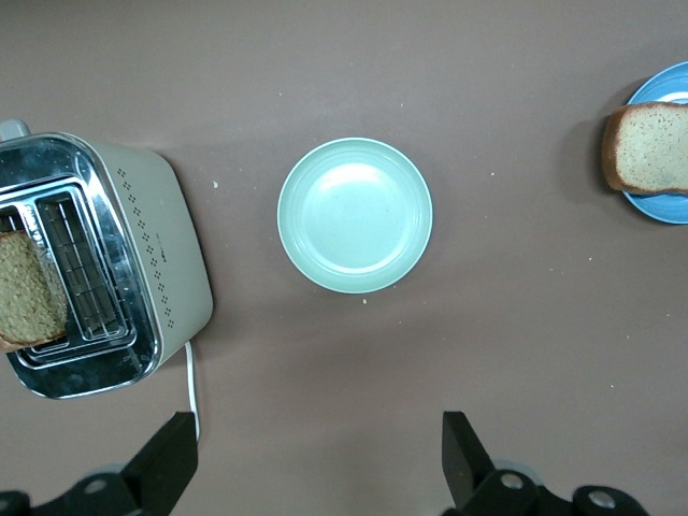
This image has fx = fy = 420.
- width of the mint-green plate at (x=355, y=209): 197 millimeters
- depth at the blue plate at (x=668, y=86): 510 millimeters
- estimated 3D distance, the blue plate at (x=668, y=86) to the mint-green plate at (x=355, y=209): 414 millimeters
